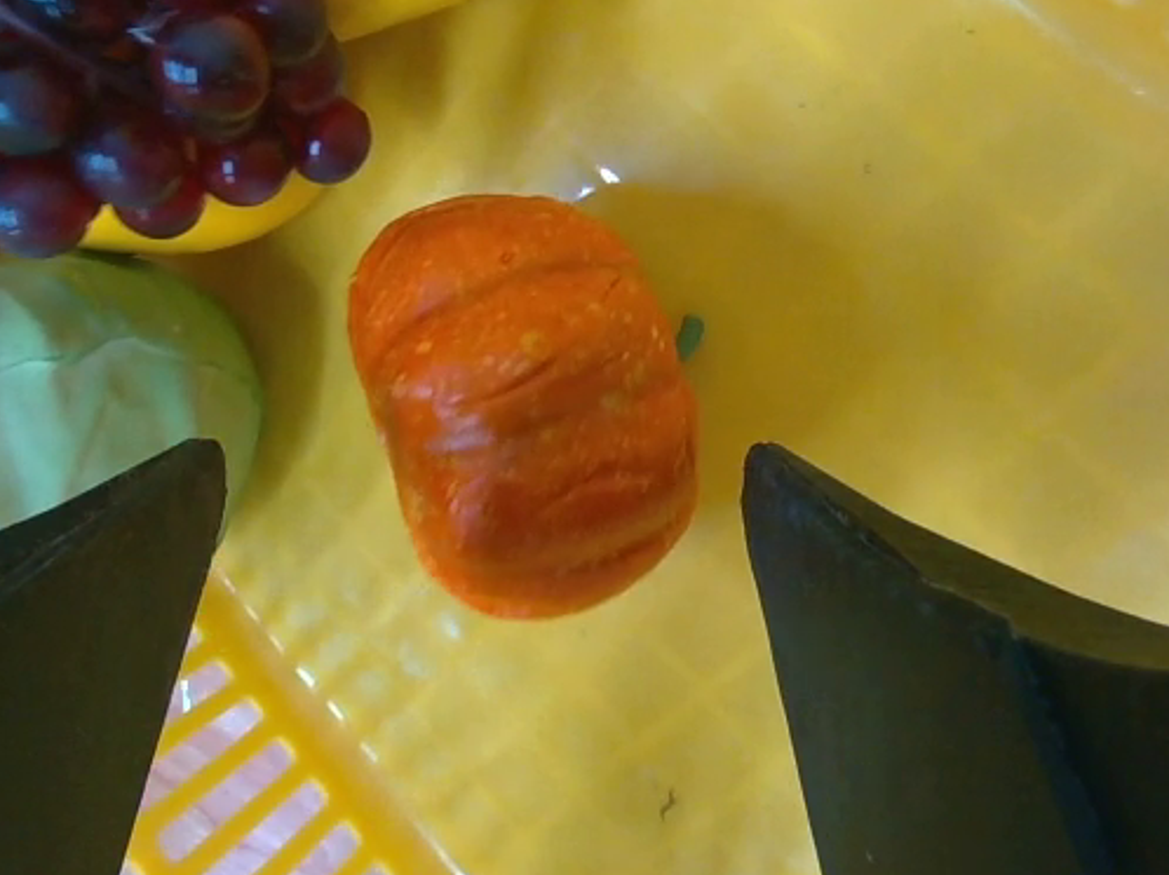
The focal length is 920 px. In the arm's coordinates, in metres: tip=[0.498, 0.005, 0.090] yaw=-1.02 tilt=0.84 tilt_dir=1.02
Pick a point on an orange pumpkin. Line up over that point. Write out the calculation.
Orange pumpkin: at (534, 409)
Where the gripper would land: (479, 465)
Offset right in the picture ≈ 0.011 m
Offset up in the picture ≈ 0.011 m
Picture right, in the arm's axes = (cos(yaw), sin(yaw)) = (cos(-1.02), sin(-1.02)) = (0.523, -0.852)
Picture up, in the arm's axes = (-sin(yaw), cos(yaw)) = (0.852, 0.523)
Move = offset right × picture right + offset up × picture up = 0.011 × (0.523, -0.852) + 0.011 × (0.852, 0.523) = (0.015, -0.004) m
Target = tip + move = (0.498, 0.005) + (0.015, -0.004) = (0.513, 0.001) m
Length of the move = √(0.015² + (-0.004)²) = 0.016 m
Lined up to begin with (within 0.02 m)? 0.016 < 0.02, so yes
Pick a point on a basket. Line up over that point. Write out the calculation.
Basket: at (909, 69)
Where the gripper would land: (479, 465)
Offset right in the picture ≈ 0.058 m
Offset up in the picture ≈ 0.068 m
Picture right, in the arm's axes = (cos(yaw), sin(yaw)) = (cos(-1.02), sin(-1.02)) = (0.523, -0.852)
Picture up, in the arm's axes = (-sin(yaw), cos(yaw)) = (0.852, 0.523)
Move = offset right × picture right + offset up × picture up = 0.058 × (0.523, -0.852) + 0.068 × (0.852, 0.523) = (0.088, -0.014) m
Target = tip + move = (0.498, 0.005) + (0.088, -0.014) = (0.586, -0.009) m
Length of the move = √(0.088² + (-0.014)²) = 0.089 m
Lined up to begin with (within 0.02 m)? 0.089 ≥ 0.02, so no
